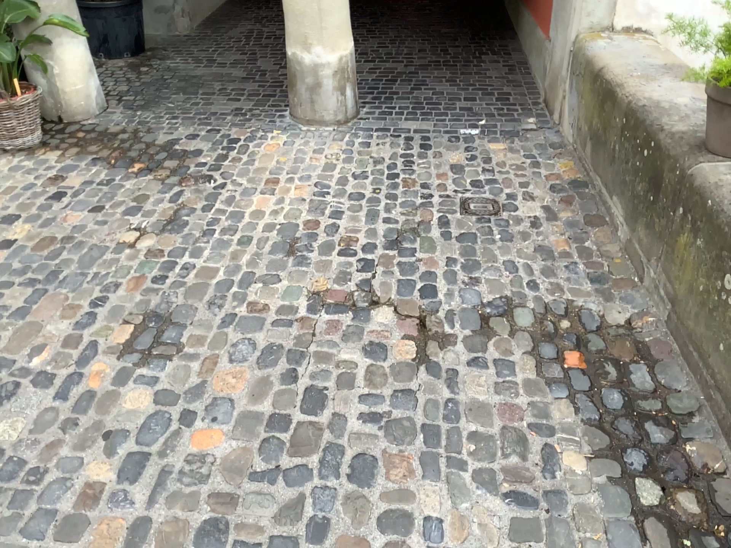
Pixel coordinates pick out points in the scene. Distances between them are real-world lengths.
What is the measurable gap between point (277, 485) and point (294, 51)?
2.72 m

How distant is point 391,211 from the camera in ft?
9.84

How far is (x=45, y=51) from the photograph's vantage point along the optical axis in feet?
12.1

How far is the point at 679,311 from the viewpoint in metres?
2.05

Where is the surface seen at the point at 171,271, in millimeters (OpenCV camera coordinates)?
(-810, -14, 2607)

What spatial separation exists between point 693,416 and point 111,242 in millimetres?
2447

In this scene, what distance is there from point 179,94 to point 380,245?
2.52 meters

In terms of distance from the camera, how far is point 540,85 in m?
4.08

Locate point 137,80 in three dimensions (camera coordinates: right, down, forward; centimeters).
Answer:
(-175, -153, 476)

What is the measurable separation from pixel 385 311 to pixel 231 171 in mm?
1487

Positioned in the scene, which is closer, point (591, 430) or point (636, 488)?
point (636, 488)

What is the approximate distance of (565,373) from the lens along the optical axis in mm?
2086

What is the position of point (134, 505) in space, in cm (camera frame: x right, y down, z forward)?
(-62, 64, 167)

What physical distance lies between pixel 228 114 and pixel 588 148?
2.34m

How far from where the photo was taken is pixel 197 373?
6.86 ft

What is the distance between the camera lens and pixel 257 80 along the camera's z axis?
464 cm

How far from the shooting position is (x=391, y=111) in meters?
4.04

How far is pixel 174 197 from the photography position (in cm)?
316

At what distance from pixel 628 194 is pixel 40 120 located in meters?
3.34

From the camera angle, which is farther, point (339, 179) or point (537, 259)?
point (339, 179)

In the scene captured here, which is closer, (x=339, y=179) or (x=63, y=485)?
(x=63, y=485)

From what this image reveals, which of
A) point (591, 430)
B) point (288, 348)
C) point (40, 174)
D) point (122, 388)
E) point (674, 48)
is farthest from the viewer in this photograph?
point (40, 174)

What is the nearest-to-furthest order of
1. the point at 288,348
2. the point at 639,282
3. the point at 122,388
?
the point at 122,388, the point at 288,348, the point at 639,282
